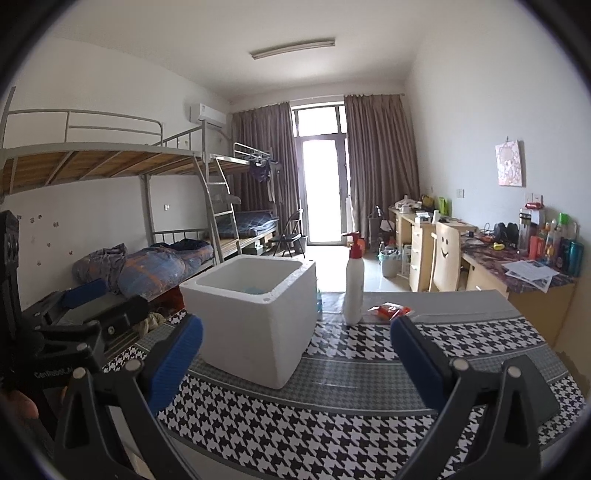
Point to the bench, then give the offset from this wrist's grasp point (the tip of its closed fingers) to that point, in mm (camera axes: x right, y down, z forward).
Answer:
(369,425), offset (96, 192, 92)

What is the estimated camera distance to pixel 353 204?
3722mm

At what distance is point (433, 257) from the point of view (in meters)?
1.357

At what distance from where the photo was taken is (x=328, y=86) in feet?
10.679

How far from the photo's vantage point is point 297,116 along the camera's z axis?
147.22 inches

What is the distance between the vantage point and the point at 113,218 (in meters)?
1.833

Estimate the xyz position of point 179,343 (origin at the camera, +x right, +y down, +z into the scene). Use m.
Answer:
(-0.049, 0.039, 0.081)

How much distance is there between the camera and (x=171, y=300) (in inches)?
72.33

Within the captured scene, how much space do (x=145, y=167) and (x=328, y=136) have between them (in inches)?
121.24

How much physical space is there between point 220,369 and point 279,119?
4226mm

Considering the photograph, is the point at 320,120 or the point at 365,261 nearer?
the point at 365,261

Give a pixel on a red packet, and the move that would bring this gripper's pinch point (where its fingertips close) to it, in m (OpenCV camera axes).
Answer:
[392,310], offset (0.213, 0.094, 0.329)

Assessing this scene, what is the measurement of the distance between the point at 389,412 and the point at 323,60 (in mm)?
3880

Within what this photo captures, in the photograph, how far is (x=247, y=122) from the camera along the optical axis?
12.435 ft

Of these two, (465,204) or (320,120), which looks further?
(320,120)

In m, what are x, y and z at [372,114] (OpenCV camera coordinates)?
(1.310, -2.363, 3.219)

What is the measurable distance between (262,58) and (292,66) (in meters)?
0.538

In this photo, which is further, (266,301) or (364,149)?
(364,149)

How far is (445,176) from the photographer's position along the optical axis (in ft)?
7.050
